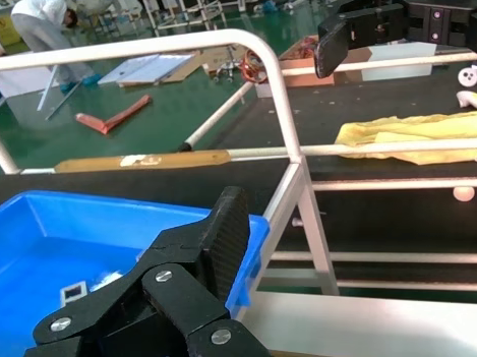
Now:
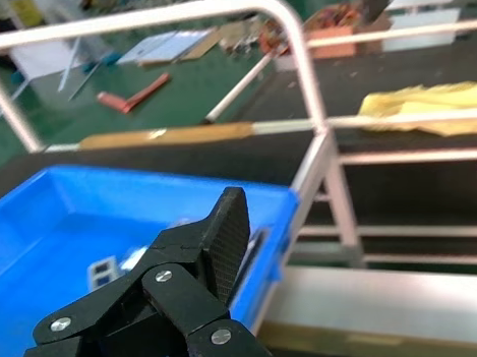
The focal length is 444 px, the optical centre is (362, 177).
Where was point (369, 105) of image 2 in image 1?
[346, 134]
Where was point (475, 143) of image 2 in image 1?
[446, 173]
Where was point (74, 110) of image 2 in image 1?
[51, 129]
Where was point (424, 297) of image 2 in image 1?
[392, 322]
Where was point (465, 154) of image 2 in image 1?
[437, 183]
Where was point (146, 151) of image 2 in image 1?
[123, 176]
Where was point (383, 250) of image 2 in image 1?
[356, 276]
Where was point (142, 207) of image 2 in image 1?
[117, 233]
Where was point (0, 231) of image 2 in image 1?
out of view
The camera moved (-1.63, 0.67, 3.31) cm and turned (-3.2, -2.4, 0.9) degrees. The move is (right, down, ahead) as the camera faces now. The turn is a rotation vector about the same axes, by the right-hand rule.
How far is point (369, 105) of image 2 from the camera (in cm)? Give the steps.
In image 1: (346, 134)
Lens distortion: small
Corrected for the turn = (346, 134) rotated by (3.2, 2.4, -0.9) degrees = (364, 109)
Parallax in x = 364 − 369 = -5 px, too small to triangulate
Depth by eye ≈ 123.0 cm
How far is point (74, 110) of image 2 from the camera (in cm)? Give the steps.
In image 1: (51, 129)
Lens distortion: small
Corrected for the turn = (51, 129) rotated by (3.2, 2.4, -0.9) degrees = (75, 110)
Parallax in x = 75 − 74 = 1 px, too small to triangulate
Depth by eye ≈ 327.8 cm
